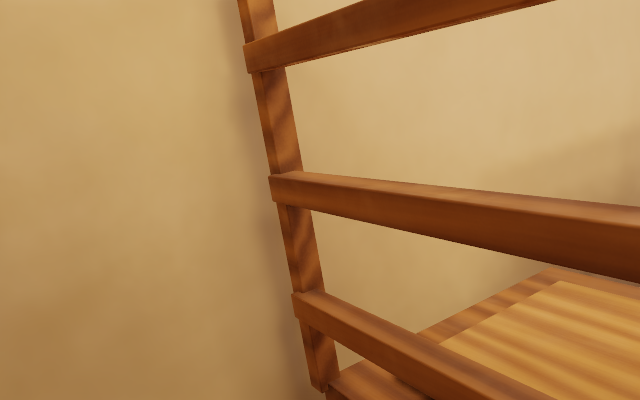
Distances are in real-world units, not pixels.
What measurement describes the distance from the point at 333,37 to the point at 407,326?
1.753 ft

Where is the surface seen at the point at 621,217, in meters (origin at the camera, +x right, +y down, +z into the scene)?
(0.149, 0.009, 0.265)

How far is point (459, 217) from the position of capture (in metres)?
0.350

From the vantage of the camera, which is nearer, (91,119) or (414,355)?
(414,355)

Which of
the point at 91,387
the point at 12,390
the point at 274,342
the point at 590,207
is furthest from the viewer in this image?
the point at 274,342

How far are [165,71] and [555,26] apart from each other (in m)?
0.693

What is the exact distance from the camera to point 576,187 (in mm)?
1014

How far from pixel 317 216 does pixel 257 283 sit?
12.0cm

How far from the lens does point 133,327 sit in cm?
61.0

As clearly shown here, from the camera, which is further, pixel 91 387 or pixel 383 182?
pixel 91 387

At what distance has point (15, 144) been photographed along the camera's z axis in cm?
53.2

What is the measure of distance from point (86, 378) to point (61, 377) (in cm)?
2.5

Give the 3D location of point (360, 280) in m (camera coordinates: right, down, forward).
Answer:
(0.058, 0.116, 0.771)

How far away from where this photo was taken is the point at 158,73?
1.958 feet

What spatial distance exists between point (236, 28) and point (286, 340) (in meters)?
0.403

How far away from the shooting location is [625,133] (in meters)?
1.081

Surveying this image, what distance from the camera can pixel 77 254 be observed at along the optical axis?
571 mm

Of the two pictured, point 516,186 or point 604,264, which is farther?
point 516,186

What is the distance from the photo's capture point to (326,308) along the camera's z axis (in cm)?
56.2

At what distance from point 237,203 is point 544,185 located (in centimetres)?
59.0

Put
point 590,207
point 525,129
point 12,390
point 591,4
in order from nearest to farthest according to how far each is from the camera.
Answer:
point 590,207, point 12,390, point 525,129, point 591,4

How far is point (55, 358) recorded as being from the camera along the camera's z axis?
0.570m

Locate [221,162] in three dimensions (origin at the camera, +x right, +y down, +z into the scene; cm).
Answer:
(-11.8, -4.5, 64.5)
